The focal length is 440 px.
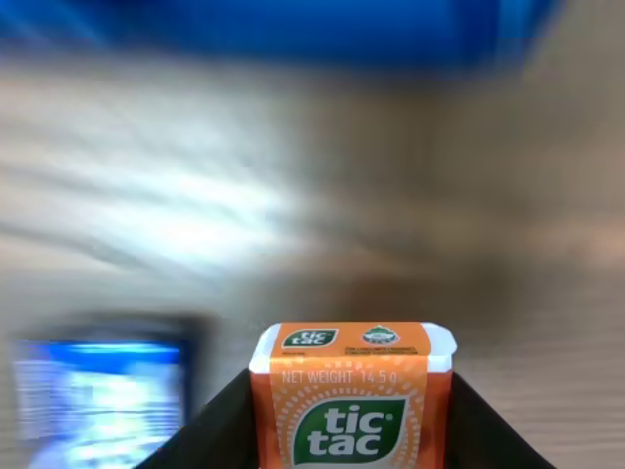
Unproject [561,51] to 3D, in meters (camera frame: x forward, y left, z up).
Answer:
(0.135, -0.080, 0.059)

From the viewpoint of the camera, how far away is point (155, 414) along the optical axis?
141 millimetres

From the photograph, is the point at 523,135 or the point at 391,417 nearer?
the point at 391,417

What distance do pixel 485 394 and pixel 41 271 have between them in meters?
0.153

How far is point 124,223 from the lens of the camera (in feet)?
0.466

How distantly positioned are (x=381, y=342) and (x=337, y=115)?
0.083 metres

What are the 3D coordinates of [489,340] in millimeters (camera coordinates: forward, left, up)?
(146, -61, -36)

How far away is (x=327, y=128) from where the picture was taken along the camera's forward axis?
139 mm

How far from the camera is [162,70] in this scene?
0.449ft

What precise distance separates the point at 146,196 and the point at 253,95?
0.046 m

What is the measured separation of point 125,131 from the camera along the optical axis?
0.456 ft

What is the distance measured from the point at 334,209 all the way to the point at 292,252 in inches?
0.77

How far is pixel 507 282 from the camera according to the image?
14.4cm

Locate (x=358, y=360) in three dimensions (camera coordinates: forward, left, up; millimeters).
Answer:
(74, -8, -22)

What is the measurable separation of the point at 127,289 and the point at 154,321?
0.013 metres

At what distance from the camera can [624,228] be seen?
0.141 meters

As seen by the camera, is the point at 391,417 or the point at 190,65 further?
the point at 190,65

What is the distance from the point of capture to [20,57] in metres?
0.137

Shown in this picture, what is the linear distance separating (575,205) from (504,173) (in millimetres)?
28

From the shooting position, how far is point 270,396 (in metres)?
0.077

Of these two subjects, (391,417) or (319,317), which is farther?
(319,317)
